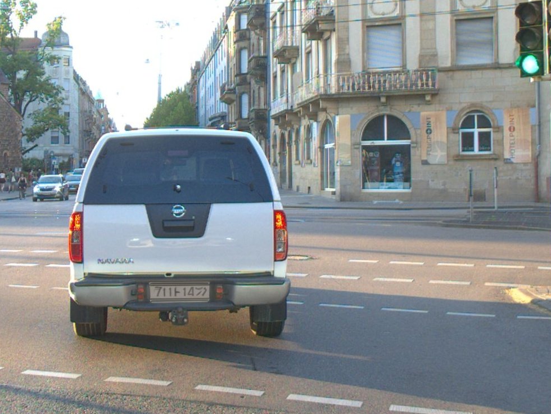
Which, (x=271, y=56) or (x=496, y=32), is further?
(x=271, y=56)

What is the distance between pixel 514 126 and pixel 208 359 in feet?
115

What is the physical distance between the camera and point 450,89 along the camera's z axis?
4078 centimetres

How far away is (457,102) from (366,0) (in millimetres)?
6025

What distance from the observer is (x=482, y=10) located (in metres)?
40.3

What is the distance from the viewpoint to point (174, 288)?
6.89 metres

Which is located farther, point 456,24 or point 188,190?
point 456,24

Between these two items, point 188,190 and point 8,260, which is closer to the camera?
point 188,190

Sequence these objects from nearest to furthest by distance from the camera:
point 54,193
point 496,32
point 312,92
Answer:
point 496,32, point 312,92, point 54,193

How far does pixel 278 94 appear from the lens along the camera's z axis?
61225mm

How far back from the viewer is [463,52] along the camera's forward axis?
134ft

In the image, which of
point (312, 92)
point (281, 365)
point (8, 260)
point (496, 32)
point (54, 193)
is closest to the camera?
point (281, 365)

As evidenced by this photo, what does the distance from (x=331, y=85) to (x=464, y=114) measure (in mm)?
5946

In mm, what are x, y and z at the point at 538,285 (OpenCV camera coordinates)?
(3071, 863, 11122)

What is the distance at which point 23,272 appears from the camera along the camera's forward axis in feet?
40.7

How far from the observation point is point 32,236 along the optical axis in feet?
61.8

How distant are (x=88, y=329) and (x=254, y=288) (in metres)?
1.64

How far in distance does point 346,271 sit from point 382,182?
2986cm

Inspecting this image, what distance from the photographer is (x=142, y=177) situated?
7.43 m

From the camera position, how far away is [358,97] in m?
41.9

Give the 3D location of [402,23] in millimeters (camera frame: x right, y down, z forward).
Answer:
(5713, -7868, 41308)

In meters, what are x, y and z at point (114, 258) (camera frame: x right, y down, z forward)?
(-1.20, 0.37, 6.77)

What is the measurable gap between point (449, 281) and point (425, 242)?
5.01m
